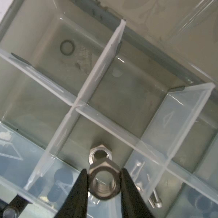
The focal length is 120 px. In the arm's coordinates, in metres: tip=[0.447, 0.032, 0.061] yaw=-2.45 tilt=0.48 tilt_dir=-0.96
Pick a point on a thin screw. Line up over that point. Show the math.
Thin screw: pixel (157, 199)
Spot straight below the gripper: (101, 156)
Gap right in the picture ≈ 0.064 m
Gap up in the picture ≈ -0.049 m
Picture right, in the arm's axes = (cos(yaw), sin(yaw)) = (cos(-2.45), sin(-2.45)) = (-0.770, -0.638)
Picture up, in the arm's axes = (-sin(yaw), cos(yaw)) = (0.638, -0.770)
Move = gap right × picture right + gap up × picture up = 0.064 × (-0.770, -0.638) + (-0.049) × (0.638, -0.770) = (-0.081, -0.003) m
Goal = tip + move = (0.447, 0.032) + (-0.081, -0.003) = (0.366, 0.029) m
Distance to move = √((-0.081)² + (-0.003)²) = 0.081 m
Already lined up (within 0.02 m)? 0.081 ≥ 0.02, so no
